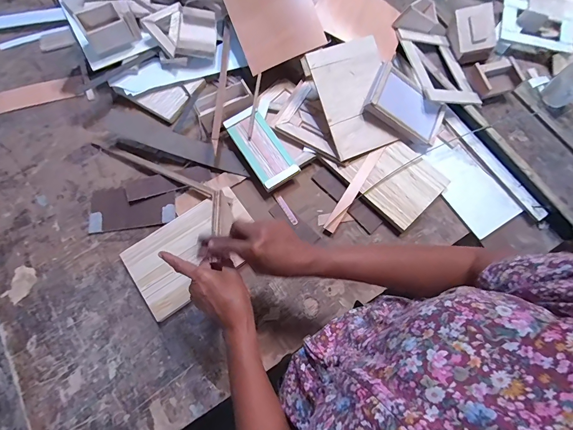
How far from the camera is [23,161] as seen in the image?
63.8cm

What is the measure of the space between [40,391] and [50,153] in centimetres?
45.6

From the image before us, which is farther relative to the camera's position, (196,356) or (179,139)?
(179,139)

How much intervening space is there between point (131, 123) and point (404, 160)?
0.554 metres

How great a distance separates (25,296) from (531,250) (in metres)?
0.948

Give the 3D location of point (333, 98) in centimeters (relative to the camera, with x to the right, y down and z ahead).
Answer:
(9.0, -22.4, 58.8)

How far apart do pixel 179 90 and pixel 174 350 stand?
0.528 meters

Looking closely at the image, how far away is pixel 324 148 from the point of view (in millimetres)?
616

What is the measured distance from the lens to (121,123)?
60.7 cm

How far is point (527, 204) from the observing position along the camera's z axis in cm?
59.5

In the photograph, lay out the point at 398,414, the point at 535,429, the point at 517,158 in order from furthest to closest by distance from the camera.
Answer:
1. the point at 517,158
2. the point at 398,414
3. the point at 535,429

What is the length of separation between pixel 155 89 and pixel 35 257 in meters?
0.410

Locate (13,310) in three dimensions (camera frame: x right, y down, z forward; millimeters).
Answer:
(-488, 170, 545)

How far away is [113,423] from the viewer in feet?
1.597

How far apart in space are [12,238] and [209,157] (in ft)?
1.326

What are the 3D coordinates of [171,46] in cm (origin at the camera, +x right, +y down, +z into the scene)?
(-24.2, -35.5, 64.3)

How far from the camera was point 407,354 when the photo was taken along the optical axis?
233mm

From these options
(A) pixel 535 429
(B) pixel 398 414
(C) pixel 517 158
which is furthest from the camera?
(C) pixel 517 158

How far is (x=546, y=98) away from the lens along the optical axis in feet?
2.199

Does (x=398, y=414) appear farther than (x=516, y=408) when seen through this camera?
Yes

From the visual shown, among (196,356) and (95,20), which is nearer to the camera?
(196,356)

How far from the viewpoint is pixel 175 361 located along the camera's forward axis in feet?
1.699

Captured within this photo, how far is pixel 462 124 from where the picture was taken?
642mm
